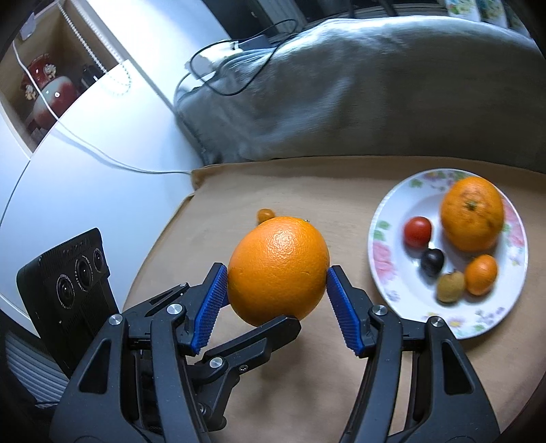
[INFO] greater camera distance (the spot at column 269, row 146, the flowered white plate at column 382, row 259): the spot at column 269, row 146
[INFO] greater camera distance (the red tomato at column 417, row 231, the spot at column 236, row 171): the spot at column 236, row 171
[INFO] greater camera distance (the spot at column 291, row 248, the dark plum at column 432, row 261): the dark plum at column 432, row 261
